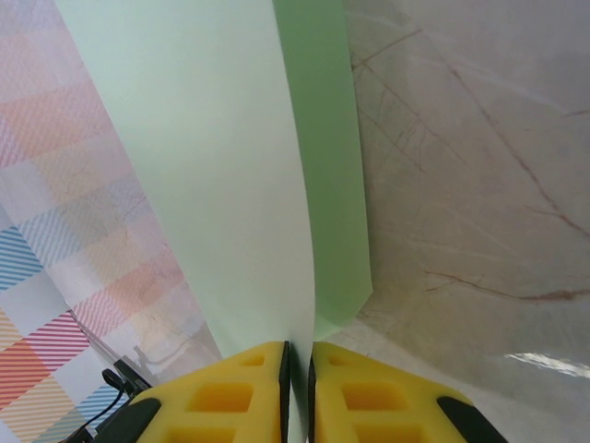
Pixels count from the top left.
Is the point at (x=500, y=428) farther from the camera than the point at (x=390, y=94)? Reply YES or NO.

YES

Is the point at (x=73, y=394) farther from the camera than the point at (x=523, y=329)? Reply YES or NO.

YES

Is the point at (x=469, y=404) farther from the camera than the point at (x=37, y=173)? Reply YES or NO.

NO

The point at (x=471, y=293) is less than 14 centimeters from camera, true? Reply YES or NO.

YES

